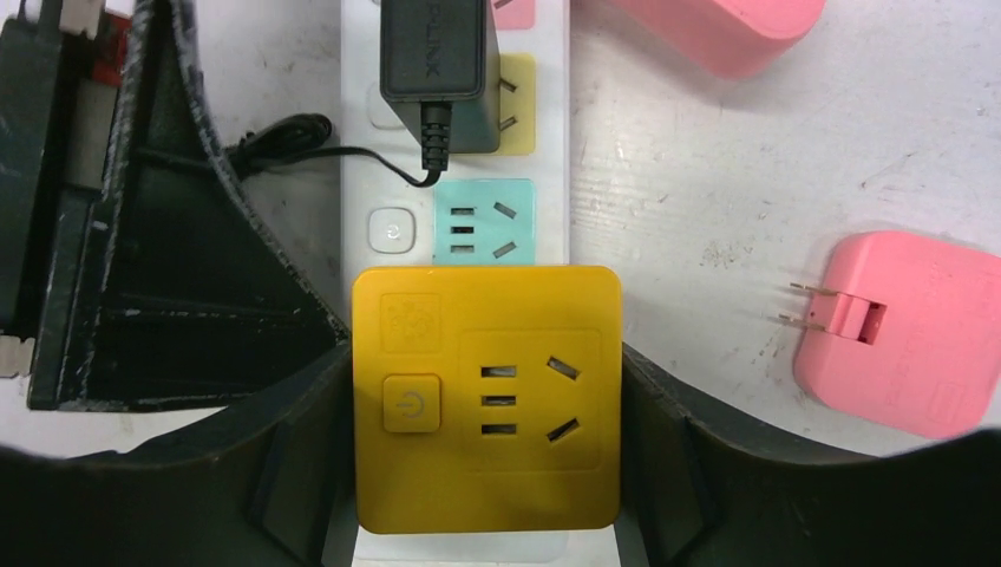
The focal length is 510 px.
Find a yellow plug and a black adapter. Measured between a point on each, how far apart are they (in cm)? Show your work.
Yellow plug: at (488, 343), depth ≈ 10.9 cm
Black adapter: at (439, 71), depth ≈ 12.0 cm
Offset in the image plane ≈ 6.3 cm
Depth offset = 12.0 - 10.9 = 1.1 cm
Straight-line distance = √(offset in the image plane² + depth offset²) = √(6.3² + 1.1²) = 6.4 cm
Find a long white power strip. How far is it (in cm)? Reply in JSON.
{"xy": [488, 219], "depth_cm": 17.3}
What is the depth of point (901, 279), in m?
0.171
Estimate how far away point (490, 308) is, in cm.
11.0
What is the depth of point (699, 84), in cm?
19.4
